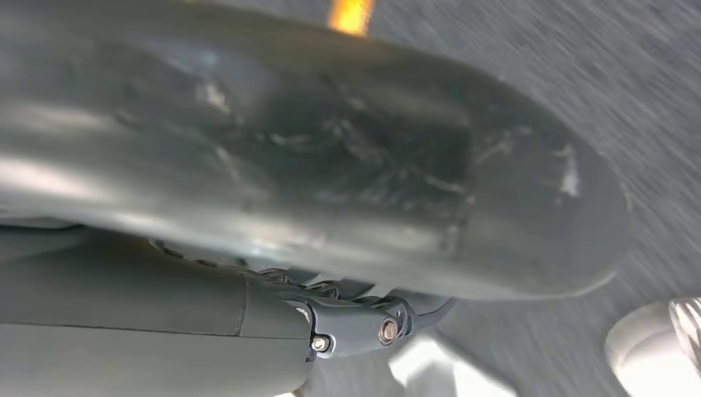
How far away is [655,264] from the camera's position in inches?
27.01

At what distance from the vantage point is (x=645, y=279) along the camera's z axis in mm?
709

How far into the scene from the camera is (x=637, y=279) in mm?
715

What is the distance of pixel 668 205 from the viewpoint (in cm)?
63.5

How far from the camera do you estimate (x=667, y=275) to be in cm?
68.2

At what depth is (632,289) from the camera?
2.394 ft

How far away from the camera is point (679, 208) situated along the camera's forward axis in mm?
627

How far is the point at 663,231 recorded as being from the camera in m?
0.66
